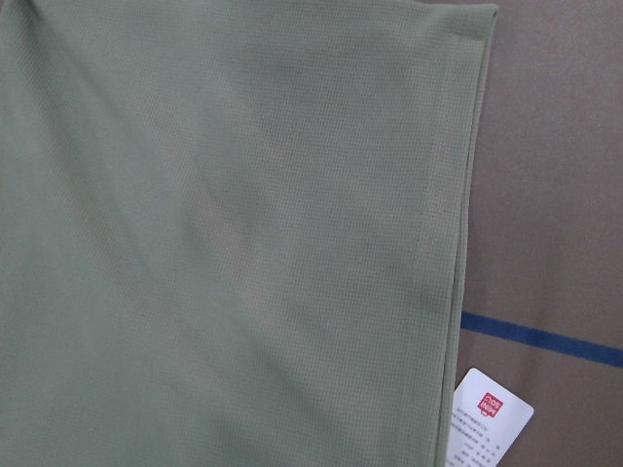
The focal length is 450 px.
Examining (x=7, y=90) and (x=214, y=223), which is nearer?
(x=214, y=223)

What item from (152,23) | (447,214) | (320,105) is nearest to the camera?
(447,214)

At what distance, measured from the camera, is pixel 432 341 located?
0.262m

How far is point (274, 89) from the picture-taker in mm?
297

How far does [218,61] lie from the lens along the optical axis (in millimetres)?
306

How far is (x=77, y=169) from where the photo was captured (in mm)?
310

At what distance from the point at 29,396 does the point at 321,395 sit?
0.638ft

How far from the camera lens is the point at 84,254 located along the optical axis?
11.89 inches

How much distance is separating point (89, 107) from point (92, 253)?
4.07 inches

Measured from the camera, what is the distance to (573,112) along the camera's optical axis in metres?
0.267

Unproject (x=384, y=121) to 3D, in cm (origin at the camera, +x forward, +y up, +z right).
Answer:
(28.3, 7.0, 4.5)

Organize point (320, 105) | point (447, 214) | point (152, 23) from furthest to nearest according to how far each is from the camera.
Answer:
point (152, 23)
point (320, 105)
point (447, 214)

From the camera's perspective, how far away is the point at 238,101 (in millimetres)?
300

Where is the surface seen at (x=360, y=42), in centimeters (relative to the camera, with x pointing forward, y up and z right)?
(29.2, 12.3, 3.1)

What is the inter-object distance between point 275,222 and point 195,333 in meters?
0.087

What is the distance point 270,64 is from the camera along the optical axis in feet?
0.984

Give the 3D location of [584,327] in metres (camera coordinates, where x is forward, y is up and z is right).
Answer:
(0.250, -0.053, 0.151)

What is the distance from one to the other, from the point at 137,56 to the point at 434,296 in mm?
257

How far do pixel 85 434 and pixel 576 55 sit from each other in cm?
38.6

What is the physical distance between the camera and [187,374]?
0.281m

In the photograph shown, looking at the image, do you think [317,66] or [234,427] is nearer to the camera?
[234,427]

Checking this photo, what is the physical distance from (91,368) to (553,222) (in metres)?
0.300
